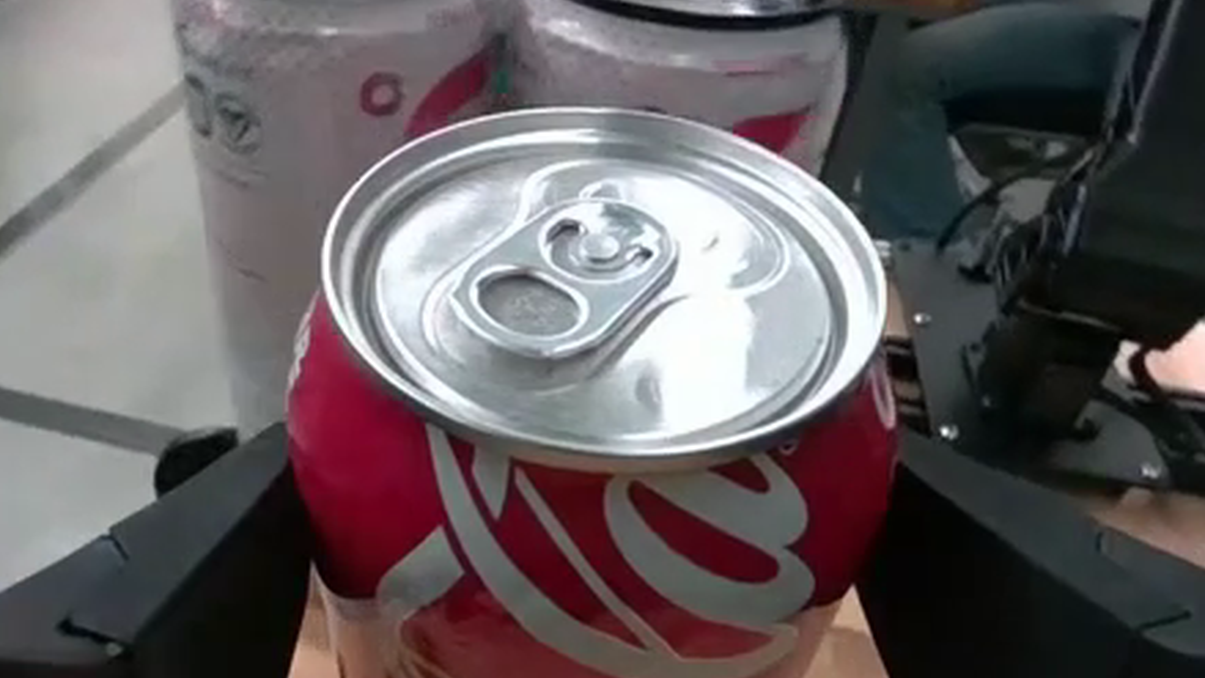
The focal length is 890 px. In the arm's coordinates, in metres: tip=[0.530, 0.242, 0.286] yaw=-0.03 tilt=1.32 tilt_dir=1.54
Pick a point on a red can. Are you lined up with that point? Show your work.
Red can: pixel (602, 492)
Going straight down, the gripper lands at: (578, 464)
Gap right in the picture ≈ -0.001 m
Gap up in the picture ≈ -0.027 m
Picture right, in the arm's axes = (cos(yaw), sin(yaw)) = (cos(-0.03), sin(-0.03)) = (1.000, -0.030)
Picture up, in the arm's axes = (-sin(yaw), cos(yaw)) = (0.030, 1.000)
Move = gap right * picture right + gap up * picture up = -0.001 * (1.000, -0.030) + (-0.027) * (0.030, 1.000) = (-0.002, -0.027) m
Goal = tip + move = (0.530, 0.242) + (-0.002, -0.027) = (0.528, 0.215) m
Length of the move = sqrt((-0.002)^2 + (-0.027)^2) = 0.027 m
Lined up (within 0.02 m)? 0.027 >= 0.02, so no
